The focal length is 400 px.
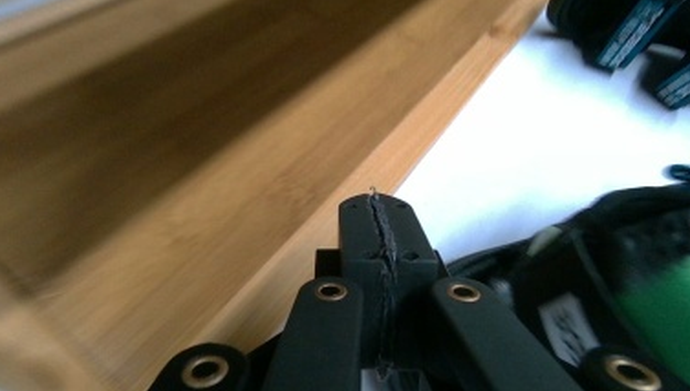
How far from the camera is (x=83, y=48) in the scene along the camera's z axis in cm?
21.5

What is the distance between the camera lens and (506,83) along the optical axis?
9.91 inches

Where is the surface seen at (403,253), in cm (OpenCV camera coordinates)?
(1.2, 1.2, 8.2)

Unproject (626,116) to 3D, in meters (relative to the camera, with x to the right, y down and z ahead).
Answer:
(0.174, -0.049, 0.248)

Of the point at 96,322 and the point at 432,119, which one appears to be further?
the point at 432,119

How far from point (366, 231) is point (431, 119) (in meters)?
0.134

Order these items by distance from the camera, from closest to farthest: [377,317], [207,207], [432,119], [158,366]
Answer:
[377,317], [158,366], [207,207], [432,119]

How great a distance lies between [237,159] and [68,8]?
0.157 m

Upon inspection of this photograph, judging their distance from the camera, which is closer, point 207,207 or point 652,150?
point 207,207

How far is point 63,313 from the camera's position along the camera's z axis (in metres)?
0.134

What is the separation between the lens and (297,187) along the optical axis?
179mm

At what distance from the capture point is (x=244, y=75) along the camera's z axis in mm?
218

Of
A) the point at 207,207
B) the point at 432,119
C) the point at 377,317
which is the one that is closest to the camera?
the point at 377,317

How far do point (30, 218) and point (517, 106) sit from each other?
25.1cm

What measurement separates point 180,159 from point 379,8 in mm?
180

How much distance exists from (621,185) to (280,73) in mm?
194

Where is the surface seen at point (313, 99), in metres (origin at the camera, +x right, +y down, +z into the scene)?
(-0.017, -0.052, 0.214)

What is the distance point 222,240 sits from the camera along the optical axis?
158 millimetres

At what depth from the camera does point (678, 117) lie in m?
0.254

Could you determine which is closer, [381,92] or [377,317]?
[377,317]

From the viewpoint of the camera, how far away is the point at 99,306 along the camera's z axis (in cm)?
13.7

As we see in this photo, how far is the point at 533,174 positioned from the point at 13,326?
0.753ft

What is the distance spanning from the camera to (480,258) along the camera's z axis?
0.165 metres
